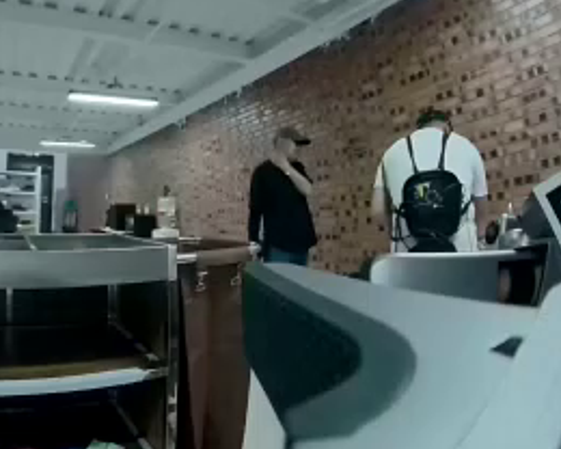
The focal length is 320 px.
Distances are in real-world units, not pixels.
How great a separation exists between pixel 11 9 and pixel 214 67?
2770 millimetres

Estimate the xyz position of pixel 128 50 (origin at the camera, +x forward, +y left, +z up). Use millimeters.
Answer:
(3039, 1582, 1922)

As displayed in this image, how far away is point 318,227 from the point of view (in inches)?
130.13

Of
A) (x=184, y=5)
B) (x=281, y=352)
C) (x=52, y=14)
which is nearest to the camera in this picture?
(x=281, y=352)

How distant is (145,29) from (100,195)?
3.558m

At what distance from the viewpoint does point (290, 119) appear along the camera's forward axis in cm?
339.7

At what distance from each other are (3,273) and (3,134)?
4.900 m

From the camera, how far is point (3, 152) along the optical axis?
3.728 meters

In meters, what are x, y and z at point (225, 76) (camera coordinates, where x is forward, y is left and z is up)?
(4.041, 0.608, 1.898)

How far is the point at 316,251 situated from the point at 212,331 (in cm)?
241.4

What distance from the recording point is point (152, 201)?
18.581 ft

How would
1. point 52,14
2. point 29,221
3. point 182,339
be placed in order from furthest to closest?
point 29,221
point 52,14
point 182,339

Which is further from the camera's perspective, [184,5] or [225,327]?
[184,5]

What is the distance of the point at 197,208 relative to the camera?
4.646 meters

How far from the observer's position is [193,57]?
355.8cm

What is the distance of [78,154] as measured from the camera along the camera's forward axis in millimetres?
4811

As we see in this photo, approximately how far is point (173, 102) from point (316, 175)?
282.8cm

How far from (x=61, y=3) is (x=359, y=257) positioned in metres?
3.370

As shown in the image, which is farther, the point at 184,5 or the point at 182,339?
the point at 184,5

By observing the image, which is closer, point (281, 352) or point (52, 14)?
point (281, 352)

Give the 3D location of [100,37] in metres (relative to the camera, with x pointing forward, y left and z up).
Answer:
(2.308, 1.520, 1.666)

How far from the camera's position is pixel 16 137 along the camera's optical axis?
3769 millimetres

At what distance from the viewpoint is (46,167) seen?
4.250 meters
